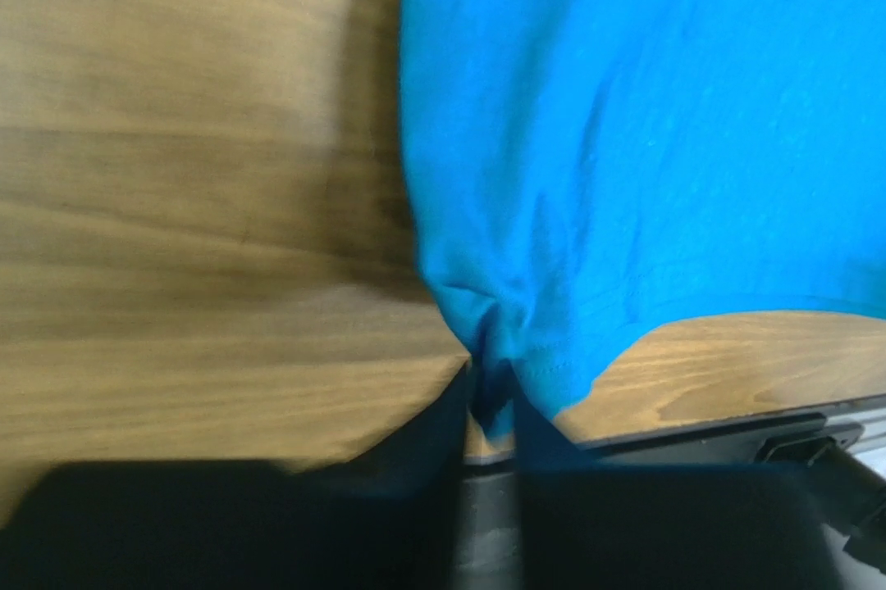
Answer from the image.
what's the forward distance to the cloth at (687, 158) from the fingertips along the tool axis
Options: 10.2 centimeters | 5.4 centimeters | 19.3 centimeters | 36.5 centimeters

10.2 centimeters

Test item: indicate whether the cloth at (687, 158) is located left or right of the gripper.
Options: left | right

right

